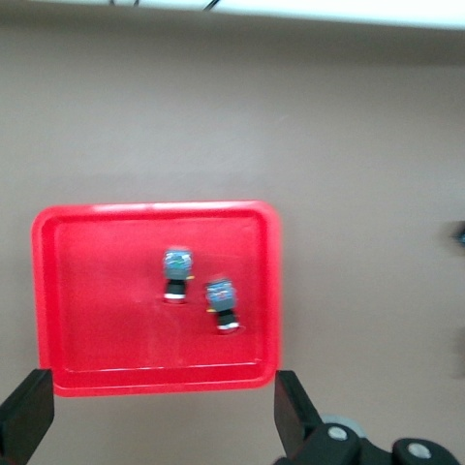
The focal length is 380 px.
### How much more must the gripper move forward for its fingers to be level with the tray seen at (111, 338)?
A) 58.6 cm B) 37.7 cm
B) 37.7 cm

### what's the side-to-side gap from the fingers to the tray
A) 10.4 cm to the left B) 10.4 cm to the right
A) 10.4 cm to the left

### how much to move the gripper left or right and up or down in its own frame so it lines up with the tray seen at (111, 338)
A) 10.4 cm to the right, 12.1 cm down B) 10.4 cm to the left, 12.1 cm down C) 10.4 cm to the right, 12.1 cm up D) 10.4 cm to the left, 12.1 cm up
B) 10.4 cm to the left, 12.1 cm down

